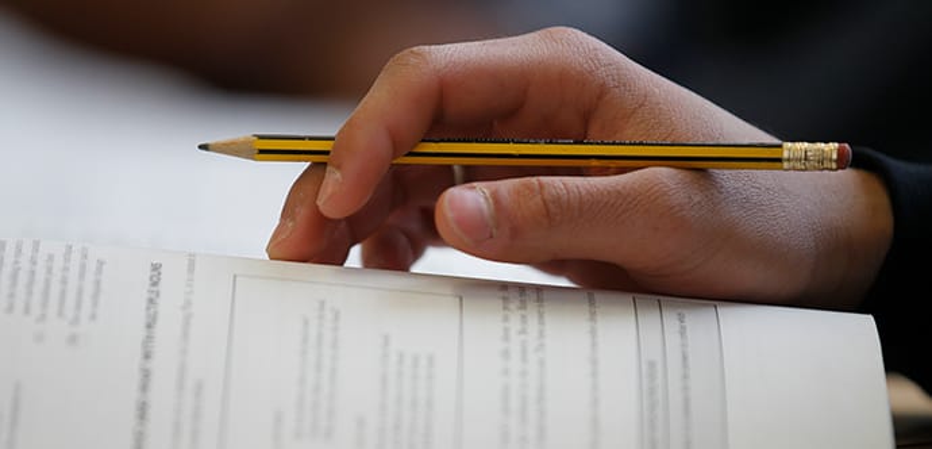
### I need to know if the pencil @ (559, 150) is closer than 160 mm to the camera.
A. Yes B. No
B.

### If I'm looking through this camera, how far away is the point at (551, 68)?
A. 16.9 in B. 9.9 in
A.

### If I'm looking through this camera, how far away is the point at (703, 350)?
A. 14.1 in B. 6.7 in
A.

